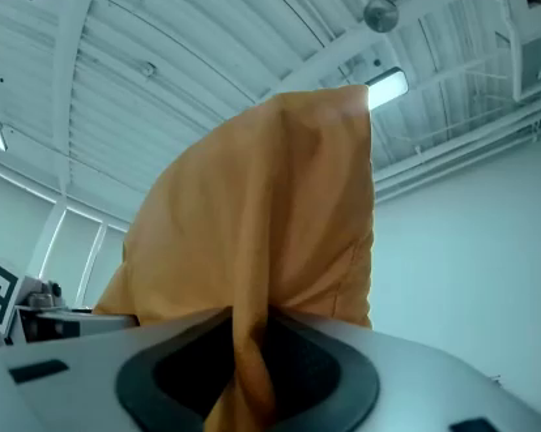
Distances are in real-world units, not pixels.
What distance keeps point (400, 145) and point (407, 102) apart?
1.720 ft

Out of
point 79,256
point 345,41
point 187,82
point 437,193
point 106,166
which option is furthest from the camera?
point 79,256

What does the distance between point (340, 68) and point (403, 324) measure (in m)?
2.273

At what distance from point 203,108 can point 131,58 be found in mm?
790

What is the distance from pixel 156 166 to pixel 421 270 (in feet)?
10.733

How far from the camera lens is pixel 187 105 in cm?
159.3

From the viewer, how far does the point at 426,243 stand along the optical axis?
170.7cm

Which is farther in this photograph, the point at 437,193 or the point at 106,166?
the point at 106,166

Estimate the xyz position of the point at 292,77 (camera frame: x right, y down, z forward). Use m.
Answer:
(0.181, -1.059, 1.331)

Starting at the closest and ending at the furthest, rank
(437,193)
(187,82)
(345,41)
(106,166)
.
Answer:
(345,41) < (187,82) < (437,193) < (106,166)

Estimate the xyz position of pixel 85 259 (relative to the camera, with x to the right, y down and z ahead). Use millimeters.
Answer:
(-3476, 839, 2788)

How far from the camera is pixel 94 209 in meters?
3.125

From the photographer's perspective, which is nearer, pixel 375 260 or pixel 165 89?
pixel 165 89

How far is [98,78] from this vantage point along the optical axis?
1209 millimetres

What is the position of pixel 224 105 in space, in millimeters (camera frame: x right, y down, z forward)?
(-409, -1014, 1619)

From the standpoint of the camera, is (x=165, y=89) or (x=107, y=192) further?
(x=107, y=192)

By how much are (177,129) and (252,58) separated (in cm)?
107.4

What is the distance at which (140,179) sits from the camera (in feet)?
8.355

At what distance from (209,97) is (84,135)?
1786mm

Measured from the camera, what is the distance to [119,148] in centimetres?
199.4

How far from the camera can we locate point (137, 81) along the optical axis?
1320 mm

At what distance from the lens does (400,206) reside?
6.651ft

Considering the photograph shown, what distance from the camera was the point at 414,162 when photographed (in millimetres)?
1634
